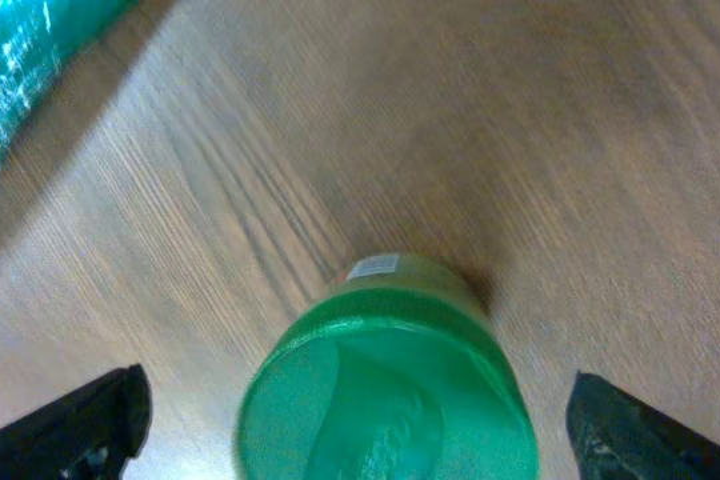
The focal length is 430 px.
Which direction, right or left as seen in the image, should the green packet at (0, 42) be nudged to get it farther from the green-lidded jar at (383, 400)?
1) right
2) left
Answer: 2
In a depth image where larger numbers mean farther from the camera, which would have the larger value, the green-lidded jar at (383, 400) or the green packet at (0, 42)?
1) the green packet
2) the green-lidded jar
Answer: 1
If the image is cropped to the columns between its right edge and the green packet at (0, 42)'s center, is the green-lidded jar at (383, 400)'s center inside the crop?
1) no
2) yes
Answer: 2
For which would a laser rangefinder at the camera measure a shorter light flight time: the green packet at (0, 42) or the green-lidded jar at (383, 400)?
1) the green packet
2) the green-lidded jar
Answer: 2
